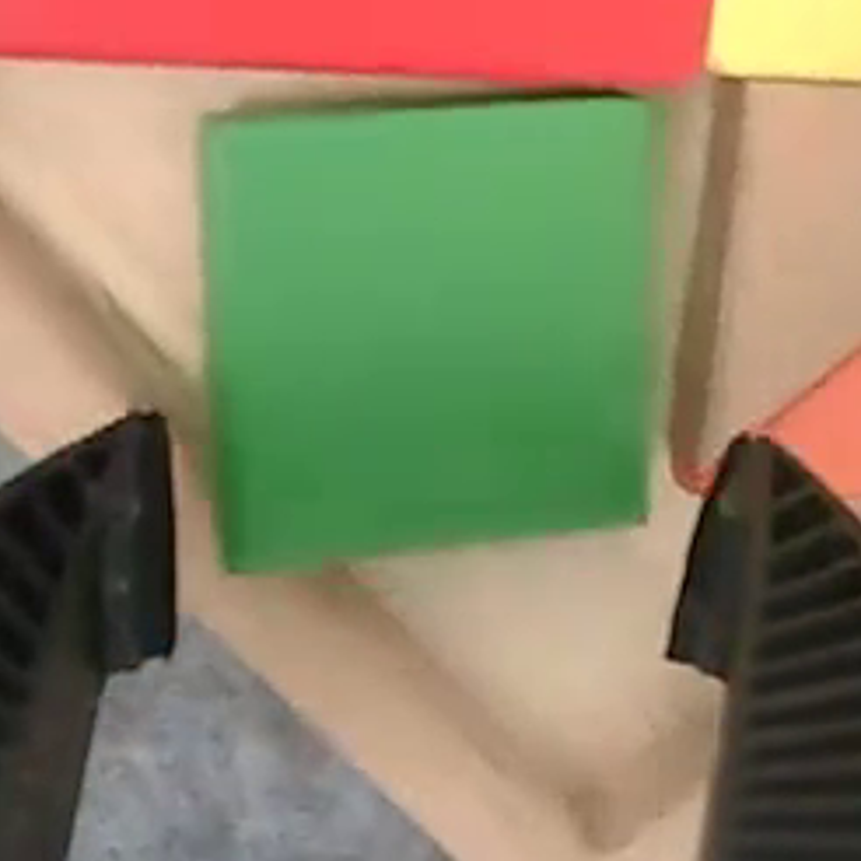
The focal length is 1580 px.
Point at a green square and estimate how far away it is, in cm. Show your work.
Pixel: (425, 274)
Edge pixels: (210, 343), (651, 323)
Span in pixels = √((651 - 210)² + (343 - 323)²) = 441 px
Real span ≈ 3.8 cm
Depth = focal length × real span / span in pixels = 1580 × 3.8 / 441 = 13.6 cm
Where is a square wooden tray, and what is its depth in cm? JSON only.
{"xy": [5, 204], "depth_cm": 13.8}
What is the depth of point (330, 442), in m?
0.14
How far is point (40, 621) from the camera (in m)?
0.10
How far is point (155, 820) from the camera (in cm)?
15.8
